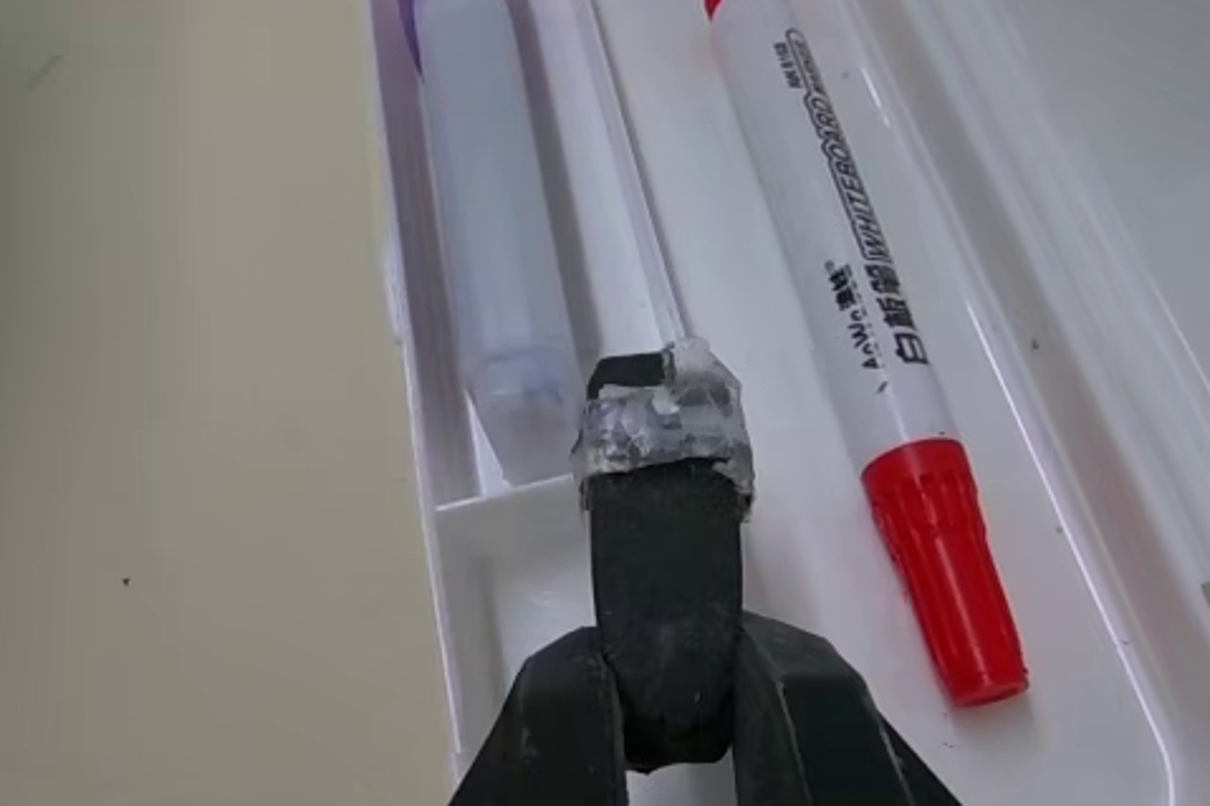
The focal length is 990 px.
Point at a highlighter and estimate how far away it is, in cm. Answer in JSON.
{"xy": [481, 226], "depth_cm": 14.6}
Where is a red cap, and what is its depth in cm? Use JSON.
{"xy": [943, 567], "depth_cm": 12.4}
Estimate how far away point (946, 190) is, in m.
0.156
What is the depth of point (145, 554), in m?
0.162
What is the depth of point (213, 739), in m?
0.146
